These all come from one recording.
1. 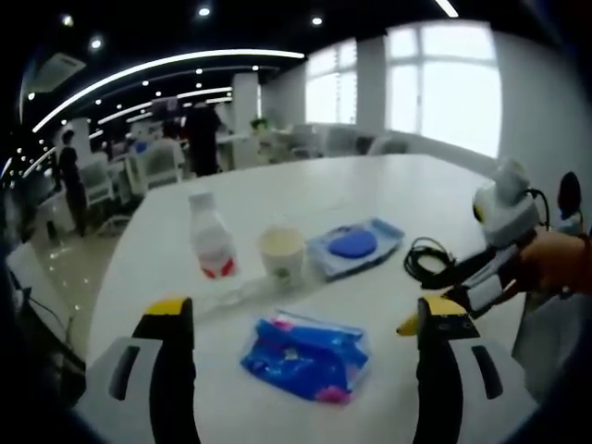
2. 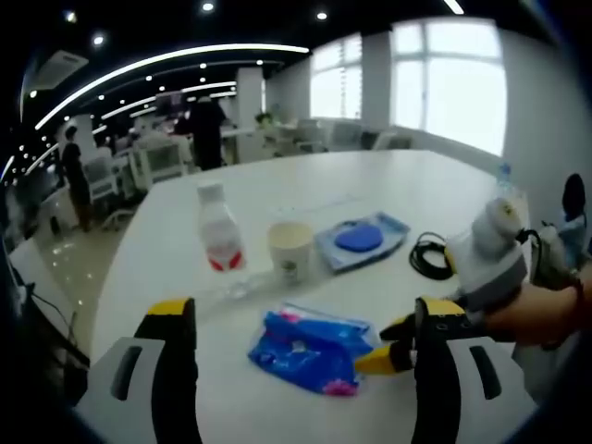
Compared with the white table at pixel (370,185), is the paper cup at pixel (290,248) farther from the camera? nope
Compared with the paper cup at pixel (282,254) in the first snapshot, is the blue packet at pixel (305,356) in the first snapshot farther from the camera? nope
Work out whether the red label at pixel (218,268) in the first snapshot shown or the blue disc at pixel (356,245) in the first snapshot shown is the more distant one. the blue disc
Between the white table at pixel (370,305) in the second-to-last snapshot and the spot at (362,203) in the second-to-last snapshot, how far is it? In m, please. about 0.381m
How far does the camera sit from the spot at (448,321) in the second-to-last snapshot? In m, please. about 0.065m
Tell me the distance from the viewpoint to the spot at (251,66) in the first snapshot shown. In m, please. about 3.845m
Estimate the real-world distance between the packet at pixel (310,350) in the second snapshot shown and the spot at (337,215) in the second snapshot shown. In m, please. about 0.347m
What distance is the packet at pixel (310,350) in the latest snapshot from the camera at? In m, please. about 0.183m
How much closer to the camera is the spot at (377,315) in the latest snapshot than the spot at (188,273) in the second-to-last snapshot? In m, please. 0.074m
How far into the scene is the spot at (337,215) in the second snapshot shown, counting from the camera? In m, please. about 0.486m
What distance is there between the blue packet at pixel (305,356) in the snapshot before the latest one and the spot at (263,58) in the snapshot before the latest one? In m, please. about 5.685m
